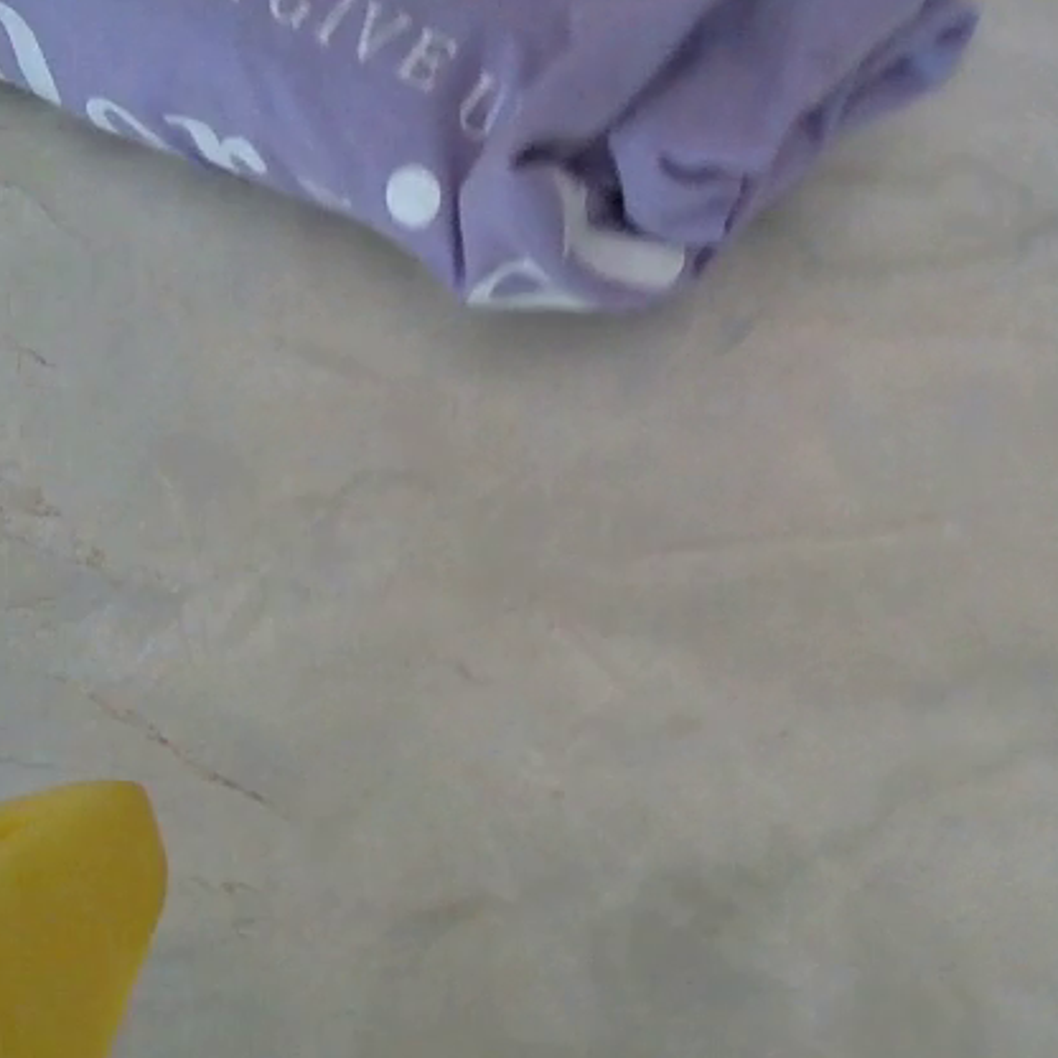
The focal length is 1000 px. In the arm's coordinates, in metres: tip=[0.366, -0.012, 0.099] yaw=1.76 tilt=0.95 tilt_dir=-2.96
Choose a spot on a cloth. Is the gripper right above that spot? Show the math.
Cloth: at (550, 62)
Where the gripper would land: (653, 904)
Error right in the image ≈ -0.018 m
Error up in the image ≈ 0.137 m
Image right, in the arm's axes = (cos(yaw), sin(yaw)) = (cos(1.76), sin(1.76)) = (-0.188, 0.982)
Image up, in the arm's axes = (-sin(yaw), cos(yaw)) = (-0.982, -0.188)
Move = error right * image right + error up * image up = -0.018 * (-0.188, 0.982) + 0.137 * (-0.982, -0.188) = (-0.131, -0.043) m
Target = tip + move = (0.366, -0.012) + (-0.131, -0.043) = (0.235, -0.055) m
Distance to move = sqrt((-0.131)^2 + (-0.043)^2) = 0.138 m
Lined up (within 0.02 m)? 0.138 >= 0.02, so no
